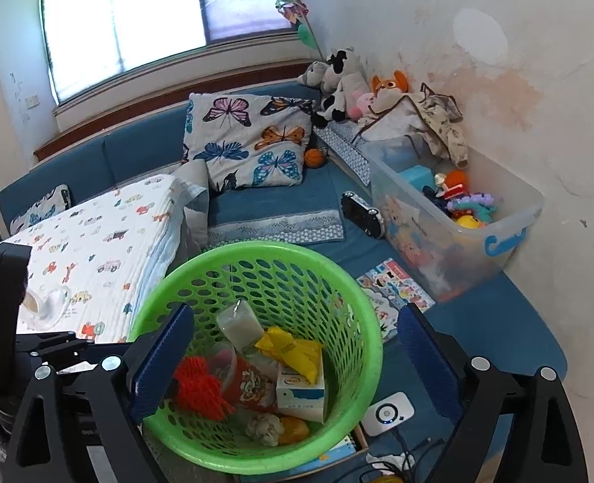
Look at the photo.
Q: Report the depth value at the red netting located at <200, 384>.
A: 25.5 cm.
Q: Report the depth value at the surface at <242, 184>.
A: 108.7 cm.
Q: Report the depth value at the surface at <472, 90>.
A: 55.5 cm.
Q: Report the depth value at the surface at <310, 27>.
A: 132.6 cm.
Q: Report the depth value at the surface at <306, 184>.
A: 108.6 cm.
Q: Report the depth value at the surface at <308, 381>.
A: 33.1 cm.
